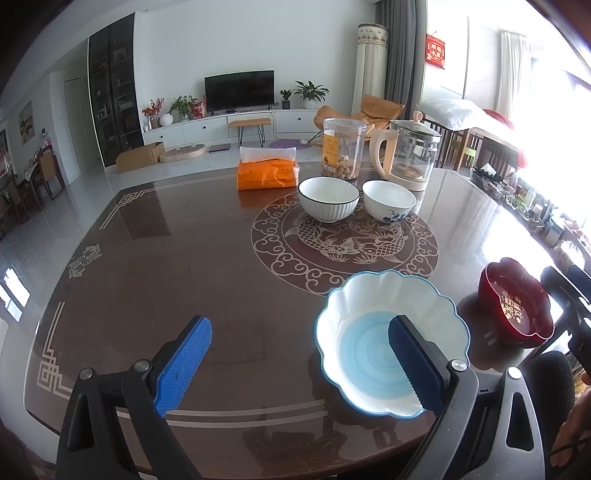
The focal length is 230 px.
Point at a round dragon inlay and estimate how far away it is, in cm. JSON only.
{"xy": [344, 240], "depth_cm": 39.0}
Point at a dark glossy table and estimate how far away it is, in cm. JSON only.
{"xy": [185, 259], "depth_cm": 34.7}
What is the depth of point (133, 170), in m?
2.144
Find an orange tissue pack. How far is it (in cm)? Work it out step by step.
Pixel: (267, 176)
Edge pixels: (237, 168), (299, 170)
Size in the image = sqrt((299 - 237)**2 + (170 - 168)**2) = 62 px
Real size ~ 14.5 cm
Depth = focal length * real size / size in the image = 230 * 14.5 / 62 = 53.8 cm
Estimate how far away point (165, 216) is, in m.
0.443
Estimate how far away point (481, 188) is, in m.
0.810
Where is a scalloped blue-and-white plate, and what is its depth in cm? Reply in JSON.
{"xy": [373, 355], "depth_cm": 22.8}
